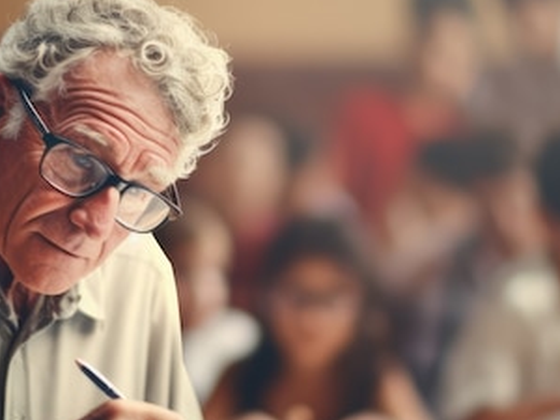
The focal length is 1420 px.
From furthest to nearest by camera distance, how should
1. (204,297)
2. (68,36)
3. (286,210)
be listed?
(286,210), (204,297), (68,36)

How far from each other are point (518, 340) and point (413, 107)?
0.93 metres

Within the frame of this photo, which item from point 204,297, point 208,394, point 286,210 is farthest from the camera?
point 286,210

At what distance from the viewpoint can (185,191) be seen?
3944 mm

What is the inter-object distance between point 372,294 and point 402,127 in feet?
2.63

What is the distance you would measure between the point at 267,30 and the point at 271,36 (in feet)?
0.14

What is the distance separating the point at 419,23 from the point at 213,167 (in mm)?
936

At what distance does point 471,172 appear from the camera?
4.66m

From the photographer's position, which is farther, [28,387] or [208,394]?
[208,394]

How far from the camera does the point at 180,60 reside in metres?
1.32

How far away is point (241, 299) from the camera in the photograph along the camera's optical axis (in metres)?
3.84

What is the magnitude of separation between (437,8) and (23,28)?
367cm

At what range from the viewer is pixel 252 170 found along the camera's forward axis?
15.0ft

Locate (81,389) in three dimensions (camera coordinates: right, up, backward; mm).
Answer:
(-199, -179, -1413)

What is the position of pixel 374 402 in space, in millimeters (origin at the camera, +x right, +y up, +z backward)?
(244, -498, -3676)

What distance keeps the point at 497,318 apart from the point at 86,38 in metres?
3.21

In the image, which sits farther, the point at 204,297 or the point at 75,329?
the point at 204,297

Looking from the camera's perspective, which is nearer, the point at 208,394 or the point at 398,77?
the point at 208,394

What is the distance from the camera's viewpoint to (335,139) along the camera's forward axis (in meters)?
4.73

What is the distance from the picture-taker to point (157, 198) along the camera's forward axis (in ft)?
4.32

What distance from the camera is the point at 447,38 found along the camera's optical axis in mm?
4887

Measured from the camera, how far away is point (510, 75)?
477 centimetres

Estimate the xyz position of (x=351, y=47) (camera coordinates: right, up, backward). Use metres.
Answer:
(0.24, 0.54, -4.75)
